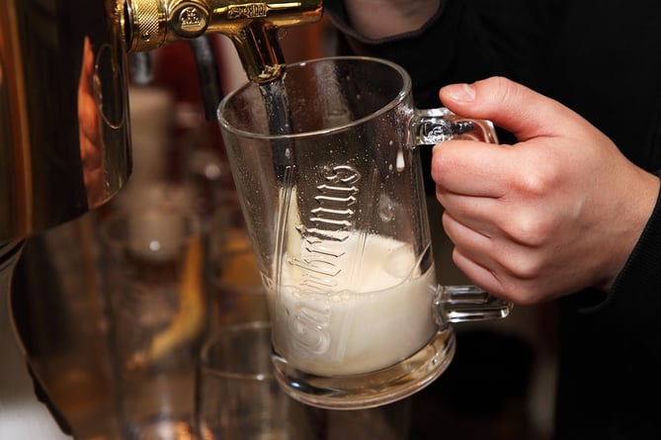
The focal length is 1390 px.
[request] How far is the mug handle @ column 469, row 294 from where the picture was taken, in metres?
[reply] 0.687 metres
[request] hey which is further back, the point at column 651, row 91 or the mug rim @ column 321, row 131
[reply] the point at column 651, row 91
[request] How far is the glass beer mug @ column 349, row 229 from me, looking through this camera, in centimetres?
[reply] 63.3 centimetres
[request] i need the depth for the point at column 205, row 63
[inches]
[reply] 28.5 inches
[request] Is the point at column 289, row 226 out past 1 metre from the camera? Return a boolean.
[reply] false
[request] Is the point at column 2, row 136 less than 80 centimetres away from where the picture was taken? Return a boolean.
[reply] true
